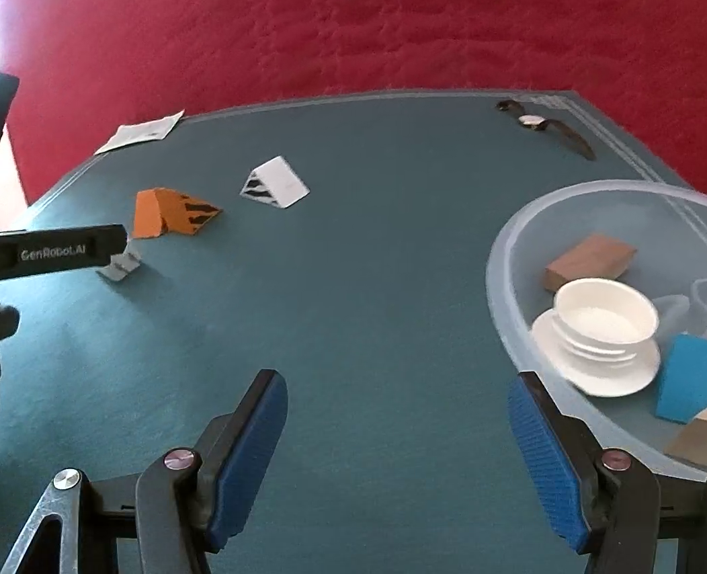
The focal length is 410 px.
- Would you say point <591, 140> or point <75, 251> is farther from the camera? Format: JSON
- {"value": "point <591, 140>"}
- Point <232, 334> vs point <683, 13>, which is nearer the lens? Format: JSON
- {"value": "point <232, 334>"}
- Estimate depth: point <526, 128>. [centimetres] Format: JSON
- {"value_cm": 40.3}
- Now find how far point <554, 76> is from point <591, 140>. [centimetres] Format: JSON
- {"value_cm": 22.5}
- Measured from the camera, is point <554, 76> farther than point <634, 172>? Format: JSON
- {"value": true}
